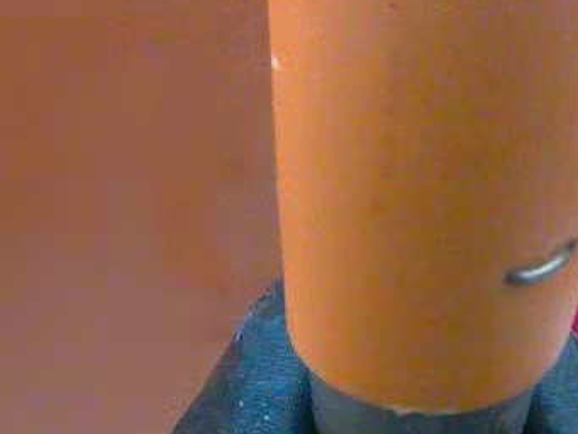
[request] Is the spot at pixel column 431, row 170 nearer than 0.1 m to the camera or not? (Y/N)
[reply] Y.
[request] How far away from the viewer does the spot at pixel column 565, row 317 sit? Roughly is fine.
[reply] 0.06 m.
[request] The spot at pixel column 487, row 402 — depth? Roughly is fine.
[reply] 0.06 m.
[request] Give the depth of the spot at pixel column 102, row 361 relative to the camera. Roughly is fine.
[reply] 0.85 m.
